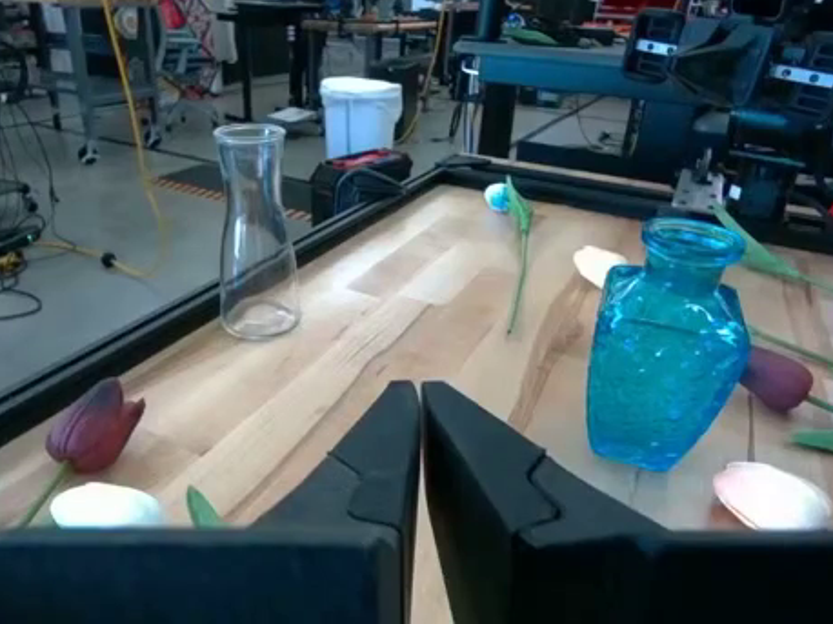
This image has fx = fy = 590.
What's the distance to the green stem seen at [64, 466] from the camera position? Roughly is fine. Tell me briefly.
Its depth is about 30 centimeters.
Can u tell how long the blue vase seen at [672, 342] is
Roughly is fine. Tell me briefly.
I make the blue vase seen at [672, 342] about 13 centimeters.
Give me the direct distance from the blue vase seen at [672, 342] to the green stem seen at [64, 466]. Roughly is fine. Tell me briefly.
Roughly 31 centimeters in a straight line.
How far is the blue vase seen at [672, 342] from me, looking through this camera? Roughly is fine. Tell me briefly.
The blue vase seen at [672, 342] sits about 28 centimeters away.
